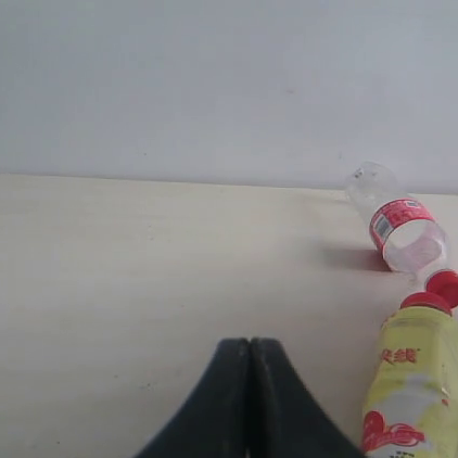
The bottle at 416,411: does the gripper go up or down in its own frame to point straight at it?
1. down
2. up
1
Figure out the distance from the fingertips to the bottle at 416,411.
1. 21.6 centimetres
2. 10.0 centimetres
1
